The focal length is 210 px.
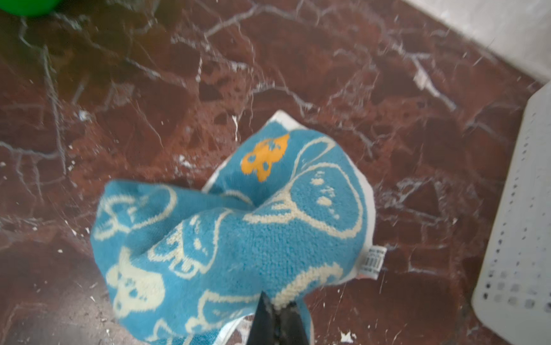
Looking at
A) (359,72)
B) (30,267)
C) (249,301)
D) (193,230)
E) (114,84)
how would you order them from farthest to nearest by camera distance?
1. (359,72)
2. (114,84)
3. (30,267)
4. (193,230)
5. (249,301)

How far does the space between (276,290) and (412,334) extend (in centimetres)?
20.6

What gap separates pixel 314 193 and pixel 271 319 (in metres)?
0.058

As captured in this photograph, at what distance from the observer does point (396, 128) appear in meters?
0.257

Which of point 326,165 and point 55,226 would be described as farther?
point 55,226

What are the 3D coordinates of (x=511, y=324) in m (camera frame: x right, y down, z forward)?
(0.209, 0.126, 0.190)

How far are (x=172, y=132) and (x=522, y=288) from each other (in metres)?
0.356

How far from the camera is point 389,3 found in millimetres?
304

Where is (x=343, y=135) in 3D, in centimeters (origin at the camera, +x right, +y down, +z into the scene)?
(7.8, -3.9, 24.8)

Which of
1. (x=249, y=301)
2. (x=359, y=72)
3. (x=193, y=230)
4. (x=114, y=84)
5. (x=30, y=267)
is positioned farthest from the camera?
(x=359, y=72)

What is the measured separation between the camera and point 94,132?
217 mm

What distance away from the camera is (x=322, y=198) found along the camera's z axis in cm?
11.1

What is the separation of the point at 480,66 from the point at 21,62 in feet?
1.805

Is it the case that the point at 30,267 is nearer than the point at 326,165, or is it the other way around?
the point at 326,165

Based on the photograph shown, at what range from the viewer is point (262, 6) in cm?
27.8

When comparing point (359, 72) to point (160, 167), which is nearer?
point (160, 167)

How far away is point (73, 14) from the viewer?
0.806 feet

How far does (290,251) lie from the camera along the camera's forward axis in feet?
0.301

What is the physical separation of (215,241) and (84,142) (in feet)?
0.660

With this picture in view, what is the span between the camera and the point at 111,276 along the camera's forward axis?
15.5cm

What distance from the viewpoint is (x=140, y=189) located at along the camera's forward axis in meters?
0.190

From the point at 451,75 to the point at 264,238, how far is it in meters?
0.336

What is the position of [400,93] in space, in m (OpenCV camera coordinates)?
(0.155, -0.091, 0.270)
